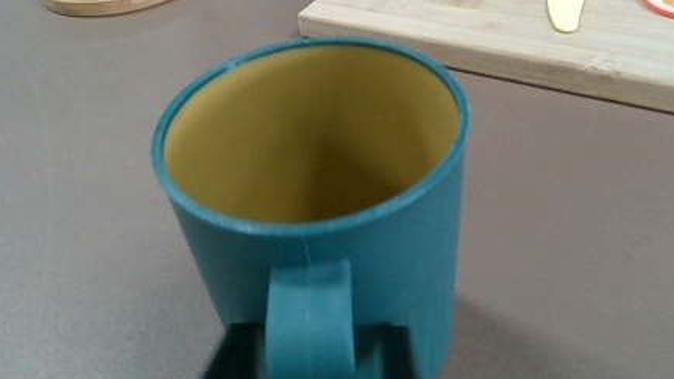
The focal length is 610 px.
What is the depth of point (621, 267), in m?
0.230
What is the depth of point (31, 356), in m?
0.222
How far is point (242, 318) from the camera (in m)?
0.147
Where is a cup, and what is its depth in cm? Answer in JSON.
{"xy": [308, 158], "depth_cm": 18.8}
